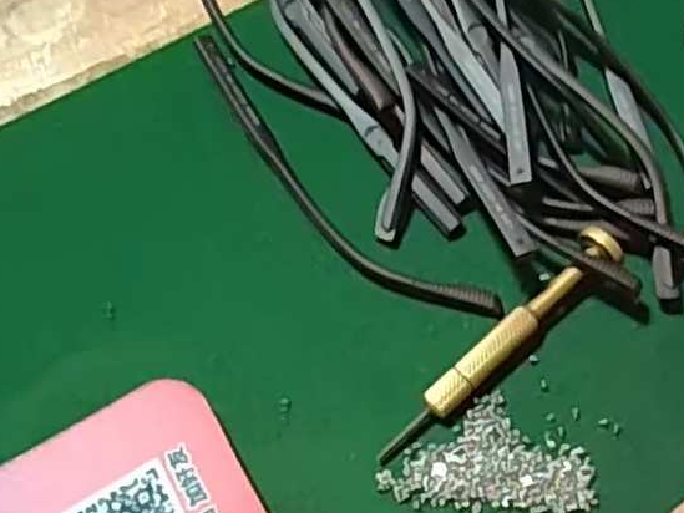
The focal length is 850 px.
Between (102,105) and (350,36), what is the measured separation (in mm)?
86

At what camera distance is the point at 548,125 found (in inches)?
10.92

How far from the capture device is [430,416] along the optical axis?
24.7 centimetres

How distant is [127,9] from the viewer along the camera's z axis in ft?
0.999

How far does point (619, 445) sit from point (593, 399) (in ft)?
0.049

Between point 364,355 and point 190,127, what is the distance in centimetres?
9.6

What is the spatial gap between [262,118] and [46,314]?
9.2 centimetres

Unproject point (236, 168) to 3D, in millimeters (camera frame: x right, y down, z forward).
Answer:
(-34, -28, 279)

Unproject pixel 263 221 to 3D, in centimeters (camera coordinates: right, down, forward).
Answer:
(-2.5, -1.1, 27.3)

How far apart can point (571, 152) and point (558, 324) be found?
0.059 metres

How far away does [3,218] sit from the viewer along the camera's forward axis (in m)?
0.274

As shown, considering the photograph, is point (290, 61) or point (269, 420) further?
point (290, 61)

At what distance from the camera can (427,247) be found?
0.270m

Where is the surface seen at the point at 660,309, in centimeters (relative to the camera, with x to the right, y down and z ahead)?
(9.9, 1.6, 26.1)

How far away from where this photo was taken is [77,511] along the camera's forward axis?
9.38 inches

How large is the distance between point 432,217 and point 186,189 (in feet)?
0.263

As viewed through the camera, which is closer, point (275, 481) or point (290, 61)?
point (275, 481)

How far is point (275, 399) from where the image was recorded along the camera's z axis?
252 millimetres

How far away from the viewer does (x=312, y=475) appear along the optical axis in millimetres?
245

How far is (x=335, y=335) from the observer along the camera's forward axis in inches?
10.21
